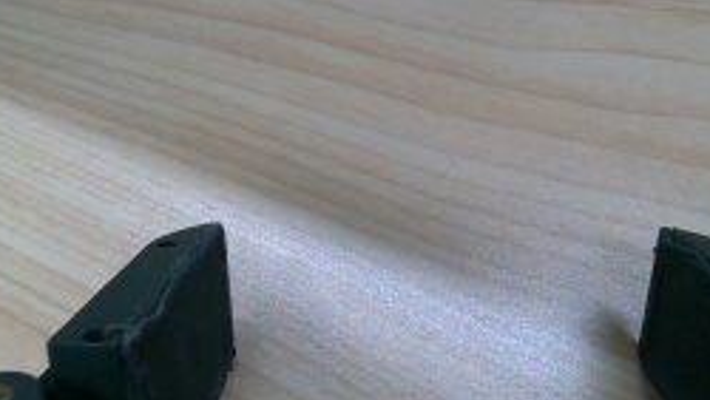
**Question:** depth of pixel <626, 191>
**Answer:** 0.119 meters

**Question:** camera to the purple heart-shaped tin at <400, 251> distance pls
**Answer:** The camera can't see the purple heart-shaped tin from here.

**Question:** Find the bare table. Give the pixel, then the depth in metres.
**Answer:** <384, 120>, 0.130 meters

